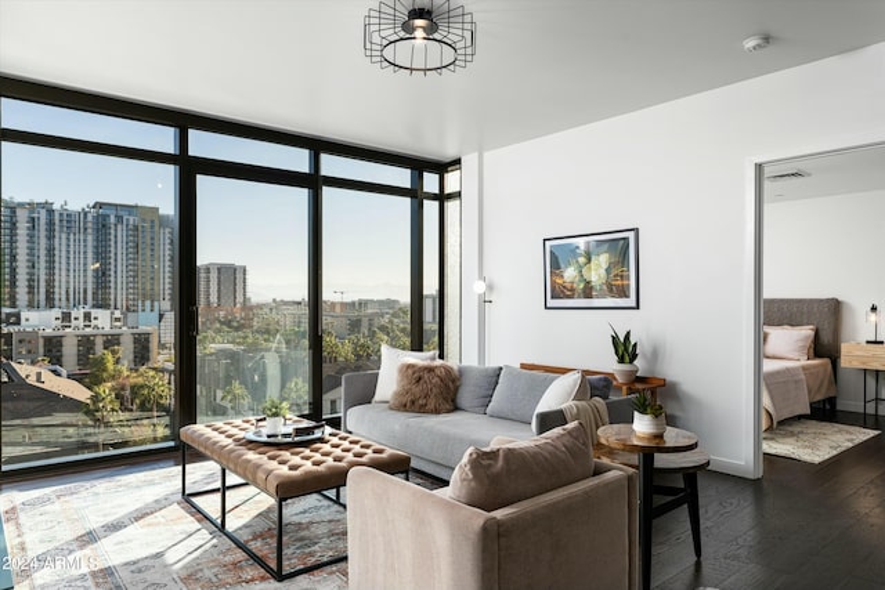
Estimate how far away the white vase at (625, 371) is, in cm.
443.8
